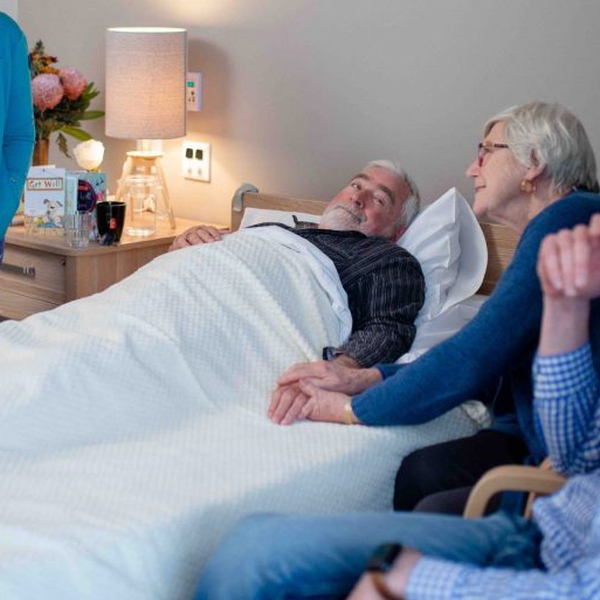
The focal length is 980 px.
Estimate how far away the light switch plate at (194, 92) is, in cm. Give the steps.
Edge pixels: (194, 72), (194, 112)
True span ≈ 13.1 cm
Span in the image = 112 − 72 = 40 px
Depth = focal length × true span / span in the image = 980 × 13.1 / 40 = 320.9 cm
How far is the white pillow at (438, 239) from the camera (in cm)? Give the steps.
Edge pixels: (448, 189), (420, 323)
True span ≈ 33.4 cm
Span in the image = √((448 − 420)² + (323 − 189)²) = 137 px
Depth = focal length × true span / span in the image = 980 × 33.4 / 137 = 238.9 cm
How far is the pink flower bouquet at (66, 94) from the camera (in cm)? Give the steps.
Edge pixels: (34, 45), (40, 163)
True span ≈ 38.2 cm
Span in the image = √((40 − 34)² + (163 − 45)²) = 118 px
Depth = focal length × true span / span in the image = 980 × 38.2 / 118 = 317.3 cm
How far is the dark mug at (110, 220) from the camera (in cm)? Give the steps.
Edge pixels: (110, 200), (110, 245)
True span ≈ 13.1 cm
Span in the image = 245 − 200 = 45 px
Depth = focal length × true span / span in the image = 980 × 13.1 / 45 = 285.3 cm
